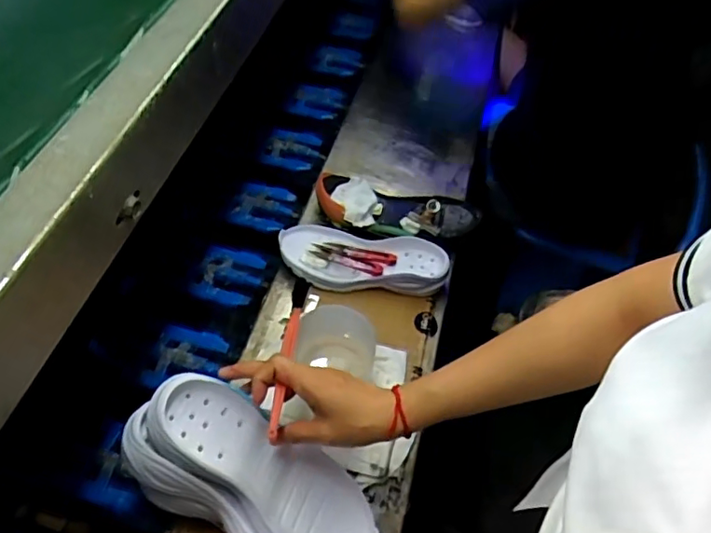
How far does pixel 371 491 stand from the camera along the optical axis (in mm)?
619

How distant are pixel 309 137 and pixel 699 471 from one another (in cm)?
87.7

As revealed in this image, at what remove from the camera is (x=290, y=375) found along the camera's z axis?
1.576 ft

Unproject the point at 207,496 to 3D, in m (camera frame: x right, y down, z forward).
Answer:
(-0.131, 0.203, 0.498)

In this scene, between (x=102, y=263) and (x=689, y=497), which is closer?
(x=689, y=497)

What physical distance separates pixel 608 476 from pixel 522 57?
1.160 meters

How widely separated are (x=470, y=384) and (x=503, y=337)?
0.048 m

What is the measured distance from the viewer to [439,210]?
831mm

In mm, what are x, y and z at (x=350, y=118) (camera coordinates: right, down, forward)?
(-8, -263, 988)

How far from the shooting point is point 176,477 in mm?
492

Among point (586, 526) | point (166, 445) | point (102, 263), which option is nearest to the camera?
point (586, 526)

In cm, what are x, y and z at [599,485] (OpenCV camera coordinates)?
(11.3, 10.2, 25.9)

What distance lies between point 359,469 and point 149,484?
22.8cm

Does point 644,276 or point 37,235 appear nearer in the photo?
point 37,235

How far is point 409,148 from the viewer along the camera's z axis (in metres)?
0.976

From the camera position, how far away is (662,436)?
0.246 metres

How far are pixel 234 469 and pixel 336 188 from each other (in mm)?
464

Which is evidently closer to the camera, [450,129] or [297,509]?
[297,509]

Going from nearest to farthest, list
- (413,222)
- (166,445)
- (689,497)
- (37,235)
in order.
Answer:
(689,497)
(37,235)
(166,445)
(413,222)

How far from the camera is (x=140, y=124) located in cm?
38.7

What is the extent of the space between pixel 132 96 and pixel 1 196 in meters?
0.115

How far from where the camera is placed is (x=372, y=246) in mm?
783

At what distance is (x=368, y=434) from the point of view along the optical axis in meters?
0.471
